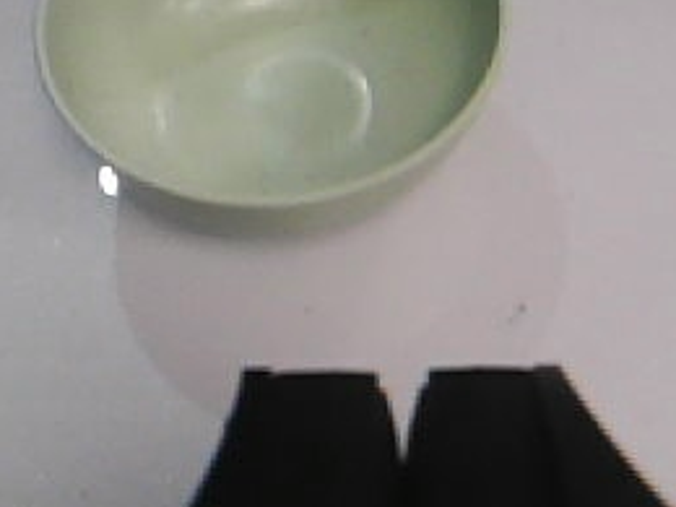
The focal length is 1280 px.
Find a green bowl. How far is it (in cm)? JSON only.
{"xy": [269, 35], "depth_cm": 43.6}
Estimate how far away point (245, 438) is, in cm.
10.1
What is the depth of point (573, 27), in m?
0.437
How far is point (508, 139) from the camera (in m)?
0.411
